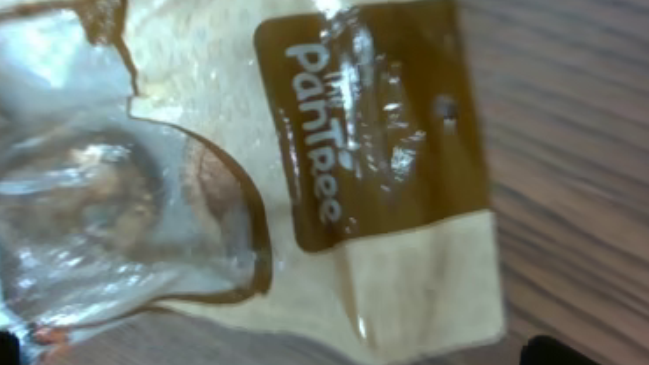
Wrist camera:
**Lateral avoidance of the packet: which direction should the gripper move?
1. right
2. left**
1.

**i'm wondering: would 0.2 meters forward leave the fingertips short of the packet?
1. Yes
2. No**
2.

